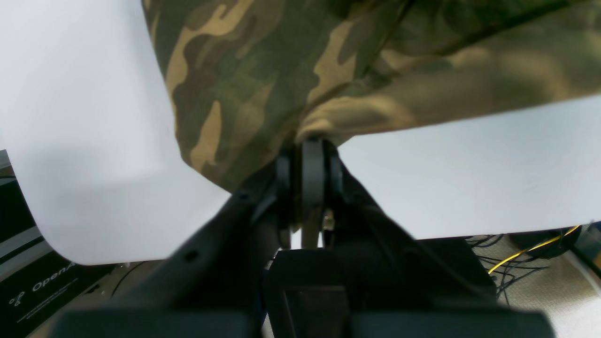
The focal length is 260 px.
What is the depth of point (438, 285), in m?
0.054
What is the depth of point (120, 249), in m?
0.236
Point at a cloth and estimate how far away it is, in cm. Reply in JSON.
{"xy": [335, 69], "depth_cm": 13.3}
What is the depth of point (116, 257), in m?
0.240
